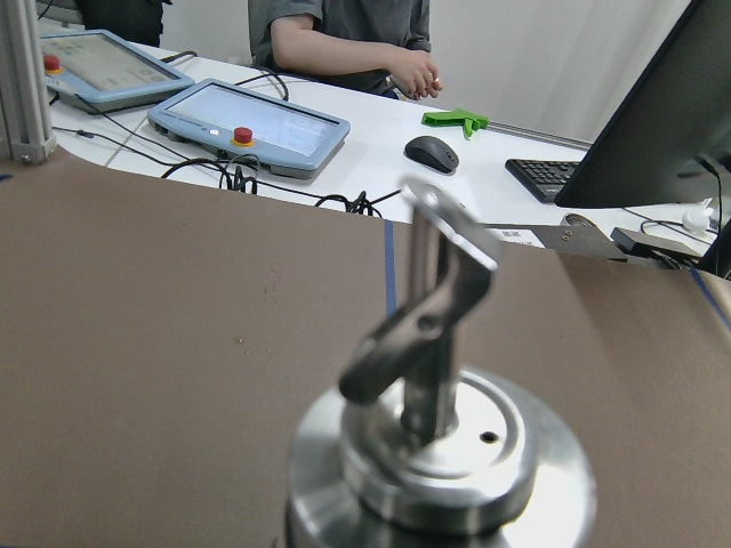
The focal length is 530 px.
**What is the depth value of the spot at (666,91) in inches? Just the number.**
22.6

**Roughly how much farther back than the spot at (682,25) is the spot at (569,200) in inches? Just the number.**
5.7

**Could you estimate how far the spot at (183,93) is from the camera in inches? Just the number.**
36.7

**Find the distance between the spot at (202,61) and the camera. [inches] Just the number.**
44.6

